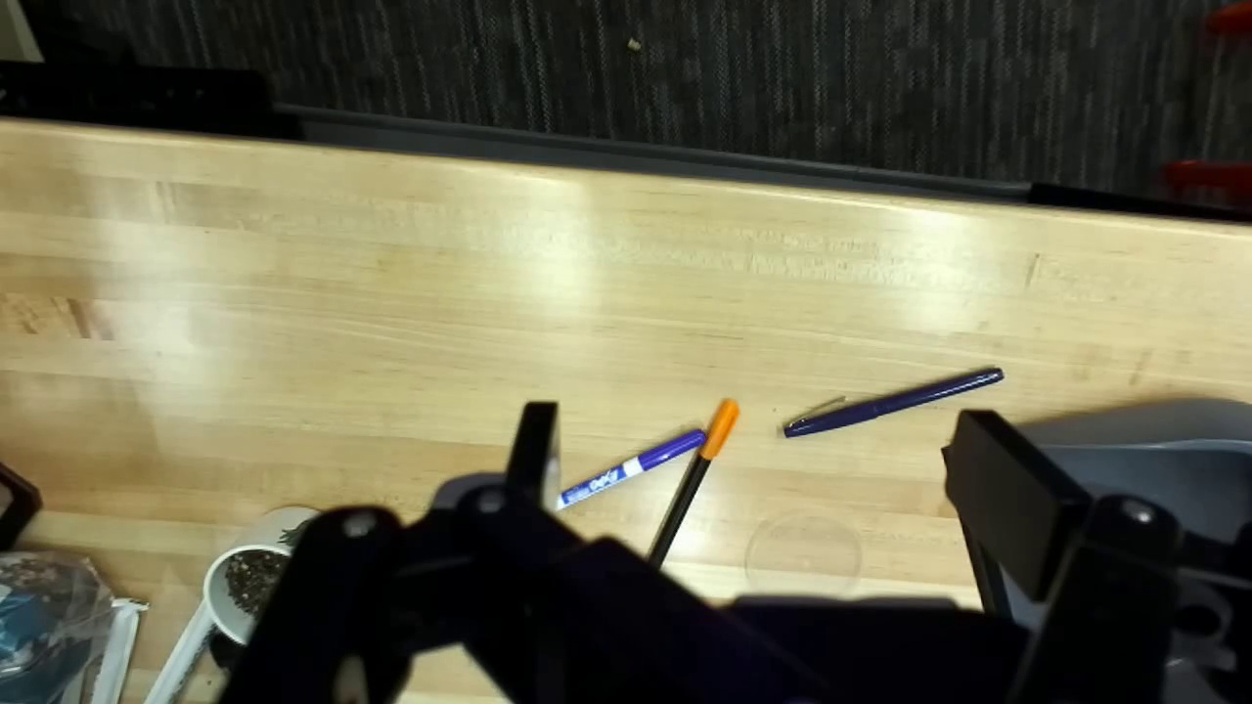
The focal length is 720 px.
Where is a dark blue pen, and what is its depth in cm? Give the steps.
Pixel: (863, 412)
Edge pixels: (784, 432), (1003, 374)
Size in the image = √((1003 − 784)² + (432 − 374)²) = 227 px
True size ≈ 14.2 cm
Depth = focal length × true size ÷ size in the image = 720 × 14.2 ÷ 227 = 45.0 cm
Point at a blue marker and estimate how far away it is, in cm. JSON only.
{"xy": [689, 441], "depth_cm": 46.6}
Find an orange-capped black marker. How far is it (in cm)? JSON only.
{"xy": [728, 412], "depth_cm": 46.2}
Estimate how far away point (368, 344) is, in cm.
45.9
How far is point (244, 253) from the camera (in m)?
0.445
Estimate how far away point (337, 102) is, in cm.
128.2
